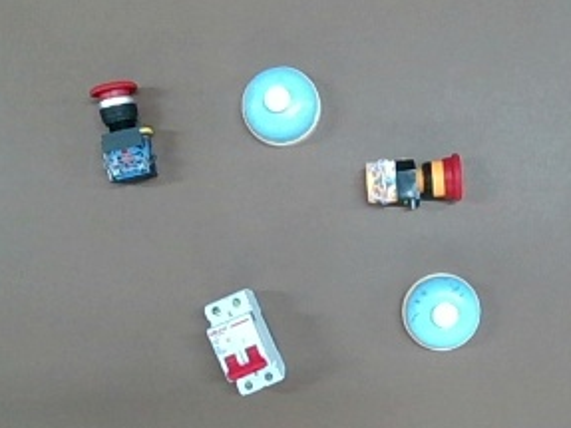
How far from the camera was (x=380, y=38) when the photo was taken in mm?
648

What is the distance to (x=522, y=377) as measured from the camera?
2.042 ft

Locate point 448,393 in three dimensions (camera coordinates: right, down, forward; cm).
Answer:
(13.8, 15.1, 62.9)

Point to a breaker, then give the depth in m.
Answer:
(247, 345), 0.584 m

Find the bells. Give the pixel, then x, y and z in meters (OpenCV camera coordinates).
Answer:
[281,104], at (-0.001, -0.085, 0.620)

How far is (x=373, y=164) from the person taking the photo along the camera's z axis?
623 mm

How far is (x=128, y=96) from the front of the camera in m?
0.645

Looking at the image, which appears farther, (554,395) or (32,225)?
(32,225)

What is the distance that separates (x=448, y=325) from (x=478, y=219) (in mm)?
96

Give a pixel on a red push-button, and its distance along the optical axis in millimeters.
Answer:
(122,134), 638 millimeters

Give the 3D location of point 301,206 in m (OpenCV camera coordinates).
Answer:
(0.015, -0.006, 0.649)

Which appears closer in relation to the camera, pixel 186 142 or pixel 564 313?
pixel 564 313

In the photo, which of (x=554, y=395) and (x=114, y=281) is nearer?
(x=554, y=395)

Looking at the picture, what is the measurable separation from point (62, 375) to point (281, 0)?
364 mm

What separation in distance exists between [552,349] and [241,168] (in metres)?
0.301

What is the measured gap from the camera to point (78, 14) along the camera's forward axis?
676 millimetres

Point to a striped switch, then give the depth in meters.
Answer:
[418, 182], 0.614 meters

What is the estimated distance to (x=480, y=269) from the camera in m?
0.631

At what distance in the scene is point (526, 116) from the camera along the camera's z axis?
631mm

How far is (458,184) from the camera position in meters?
0.605

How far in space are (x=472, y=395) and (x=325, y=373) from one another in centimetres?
12.6
